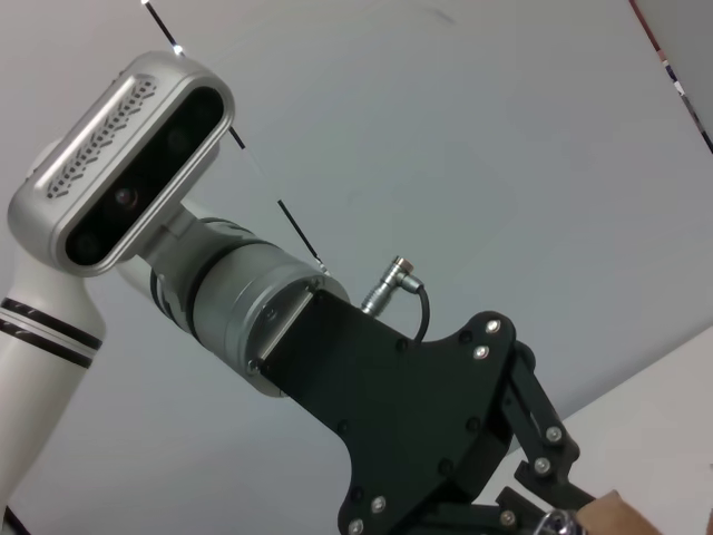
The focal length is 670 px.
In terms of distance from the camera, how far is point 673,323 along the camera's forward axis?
0.74 m

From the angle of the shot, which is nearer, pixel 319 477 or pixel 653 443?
pixel 653 443

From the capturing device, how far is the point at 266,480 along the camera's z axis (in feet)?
2.34

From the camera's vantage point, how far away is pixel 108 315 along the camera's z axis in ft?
2.20

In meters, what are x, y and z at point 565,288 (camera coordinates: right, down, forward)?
(0.214, 0.020, 0.719)

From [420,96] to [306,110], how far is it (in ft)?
0.38

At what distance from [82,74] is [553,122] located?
1.511 ft

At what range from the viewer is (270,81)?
65.8 cm

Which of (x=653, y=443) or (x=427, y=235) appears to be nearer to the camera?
(x=653, y=443)

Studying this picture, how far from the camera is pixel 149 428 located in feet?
2.27

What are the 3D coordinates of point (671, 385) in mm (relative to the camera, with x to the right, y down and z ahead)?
(303, 114, 672)

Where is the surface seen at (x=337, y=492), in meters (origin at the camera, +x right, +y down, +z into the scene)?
(-0.029, 0.238, 0.723)

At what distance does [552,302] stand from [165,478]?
1.452 feet

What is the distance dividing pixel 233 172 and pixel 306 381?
0.44 meters

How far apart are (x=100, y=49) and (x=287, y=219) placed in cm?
23.3

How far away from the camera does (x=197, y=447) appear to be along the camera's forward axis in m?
0.70

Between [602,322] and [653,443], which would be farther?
[602,322]

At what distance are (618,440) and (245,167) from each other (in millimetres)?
442

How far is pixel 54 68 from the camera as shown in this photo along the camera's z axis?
0.64 metres

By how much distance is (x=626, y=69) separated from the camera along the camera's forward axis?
0.69 m

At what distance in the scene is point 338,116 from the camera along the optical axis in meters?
0.67
